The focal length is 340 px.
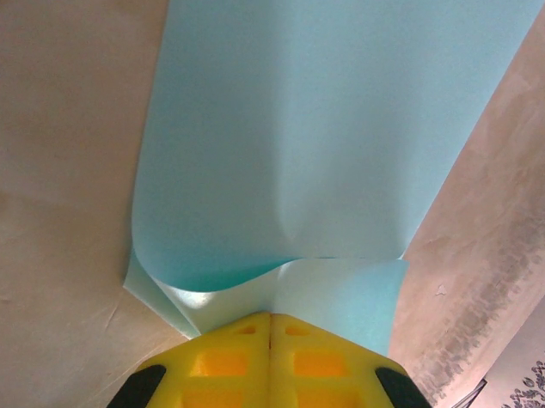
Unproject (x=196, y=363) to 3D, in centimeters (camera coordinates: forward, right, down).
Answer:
(6.7, -1.5, 3.2)

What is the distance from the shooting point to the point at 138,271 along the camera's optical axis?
6.1cm

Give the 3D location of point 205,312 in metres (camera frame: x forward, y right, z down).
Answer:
(0.076, -0.015, 0.024)

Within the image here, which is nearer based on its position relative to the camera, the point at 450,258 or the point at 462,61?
the point at 462,61

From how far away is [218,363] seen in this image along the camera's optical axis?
2.82 inches

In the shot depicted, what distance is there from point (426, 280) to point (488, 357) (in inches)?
15.56

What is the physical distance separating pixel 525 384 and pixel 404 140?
2.180ft

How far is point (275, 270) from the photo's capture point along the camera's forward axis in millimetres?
85

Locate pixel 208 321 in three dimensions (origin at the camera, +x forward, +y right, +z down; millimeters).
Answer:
(77, -15, 27)

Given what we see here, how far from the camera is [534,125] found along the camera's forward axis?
146 mm

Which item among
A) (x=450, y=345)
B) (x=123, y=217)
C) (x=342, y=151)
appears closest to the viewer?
(x=123, y=217)

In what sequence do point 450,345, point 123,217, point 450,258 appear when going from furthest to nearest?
point 450,345 → point 450,258 → point 123,217

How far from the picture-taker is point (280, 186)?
0.073 meters

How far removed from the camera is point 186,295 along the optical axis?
0.230ft

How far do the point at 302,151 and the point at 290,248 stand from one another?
0.026m

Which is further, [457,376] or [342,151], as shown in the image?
[457,376]

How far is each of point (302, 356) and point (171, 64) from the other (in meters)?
0.061

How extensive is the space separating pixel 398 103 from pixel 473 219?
99 millimetres

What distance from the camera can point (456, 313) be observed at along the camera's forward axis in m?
0.221

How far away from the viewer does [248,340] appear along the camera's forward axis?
0.241ft

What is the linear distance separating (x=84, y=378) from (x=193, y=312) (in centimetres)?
2.4

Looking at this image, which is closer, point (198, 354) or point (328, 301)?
point (198, 354)

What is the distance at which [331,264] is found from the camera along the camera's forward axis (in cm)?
9.9
